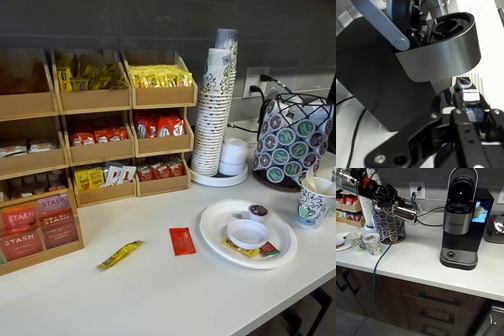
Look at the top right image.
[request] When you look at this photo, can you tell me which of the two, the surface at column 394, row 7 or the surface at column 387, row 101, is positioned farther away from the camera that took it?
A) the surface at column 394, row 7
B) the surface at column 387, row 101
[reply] B
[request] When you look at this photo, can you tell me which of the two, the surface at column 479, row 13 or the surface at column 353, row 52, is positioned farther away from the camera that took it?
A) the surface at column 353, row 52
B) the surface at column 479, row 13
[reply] B
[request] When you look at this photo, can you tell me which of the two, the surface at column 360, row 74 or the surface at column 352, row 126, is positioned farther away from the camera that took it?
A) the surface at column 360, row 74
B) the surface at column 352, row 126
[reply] B
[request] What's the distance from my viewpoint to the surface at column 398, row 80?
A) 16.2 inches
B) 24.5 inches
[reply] A
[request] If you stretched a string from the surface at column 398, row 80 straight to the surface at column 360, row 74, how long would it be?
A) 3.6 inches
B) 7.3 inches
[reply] A
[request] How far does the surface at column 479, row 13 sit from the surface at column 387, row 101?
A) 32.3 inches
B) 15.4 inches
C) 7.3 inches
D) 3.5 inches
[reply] A
